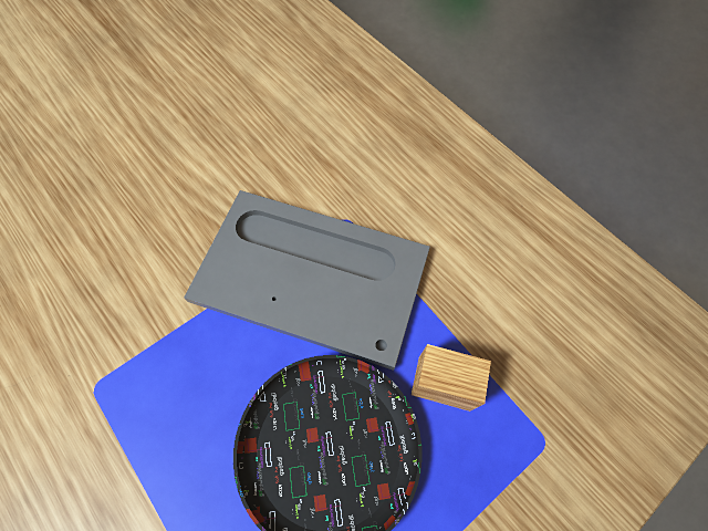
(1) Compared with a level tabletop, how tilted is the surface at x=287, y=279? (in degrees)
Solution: 0°
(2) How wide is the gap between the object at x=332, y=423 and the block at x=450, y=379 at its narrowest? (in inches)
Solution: 0.4 inches
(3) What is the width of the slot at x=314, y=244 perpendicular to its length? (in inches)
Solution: 1.5 inches
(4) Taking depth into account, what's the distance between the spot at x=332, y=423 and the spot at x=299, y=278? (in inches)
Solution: 5.6 inches
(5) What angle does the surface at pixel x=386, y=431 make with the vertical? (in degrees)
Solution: 90°
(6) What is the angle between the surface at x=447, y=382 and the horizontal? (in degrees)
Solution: 0°
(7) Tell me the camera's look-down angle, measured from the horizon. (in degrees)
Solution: 65°
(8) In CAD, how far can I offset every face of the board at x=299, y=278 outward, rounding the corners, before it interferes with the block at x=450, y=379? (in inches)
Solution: 0.8 inches
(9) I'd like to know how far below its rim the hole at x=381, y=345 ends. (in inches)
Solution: 0.4 inches
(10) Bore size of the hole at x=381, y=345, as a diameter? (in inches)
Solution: 0.4 inches
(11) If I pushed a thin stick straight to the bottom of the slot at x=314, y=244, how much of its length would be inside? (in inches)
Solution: 0.4 inches
